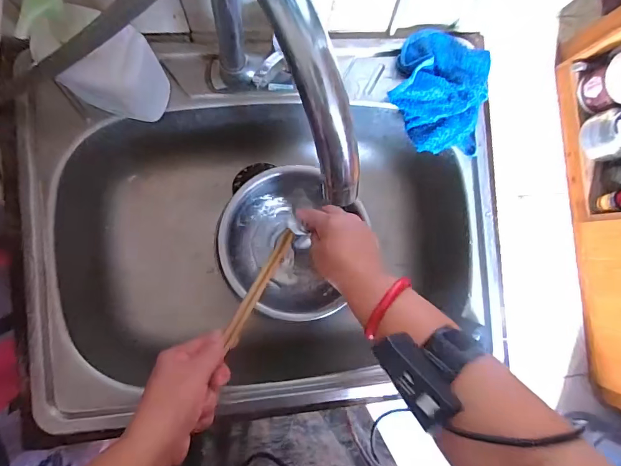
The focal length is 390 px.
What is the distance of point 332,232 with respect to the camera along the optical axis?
40.3cm

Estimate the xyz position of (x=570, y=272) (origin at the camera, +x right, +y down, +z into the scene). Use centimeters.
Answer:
(84.7, 13.0, 128.0)

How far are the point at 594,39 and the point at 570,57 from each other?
75 mm

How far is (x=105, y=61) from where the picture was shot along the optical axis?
0.322 metres

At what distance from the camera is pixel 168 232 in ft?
1.844

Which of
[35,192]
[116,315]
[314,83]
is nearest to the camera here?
[314,83]

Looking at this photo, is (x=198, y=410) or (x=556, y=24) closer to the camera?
(x=198, y=410)

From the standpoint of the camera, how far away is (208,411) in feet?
1.179

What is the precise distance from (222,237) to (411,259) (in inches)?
10.96

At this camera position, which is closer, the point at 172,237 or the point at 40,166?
the point at 40,166

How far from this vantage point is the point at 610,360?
1.166 metres

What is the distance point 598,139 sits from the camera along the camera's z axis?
3.521 ft

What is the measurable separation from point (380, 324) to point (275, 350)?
0.805 feet

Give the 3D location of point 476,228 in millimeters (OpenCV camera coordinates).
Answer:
(200, -5, 472)

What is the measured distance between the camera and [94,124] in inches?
16.61

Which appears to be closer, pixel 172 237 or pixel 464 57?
pixel 464 57

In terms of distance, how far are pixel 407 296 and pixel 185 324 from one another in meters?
0.355

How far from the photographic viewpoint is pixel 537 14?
4.012 ft

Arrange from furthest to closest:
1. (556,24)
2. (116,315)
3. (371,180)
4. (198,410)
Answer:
(556,24) > (371,180) > (116,315) > (198,410)

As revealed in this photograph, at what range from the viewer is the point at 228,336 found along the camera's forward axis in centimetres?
39.9

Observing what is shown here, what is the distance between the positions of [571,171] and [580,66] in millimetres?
306

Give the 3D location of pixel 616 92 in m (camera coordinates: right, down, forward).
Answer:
(0.836, -0.383, 1.075)

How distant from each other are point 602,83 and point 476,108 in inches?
37.22
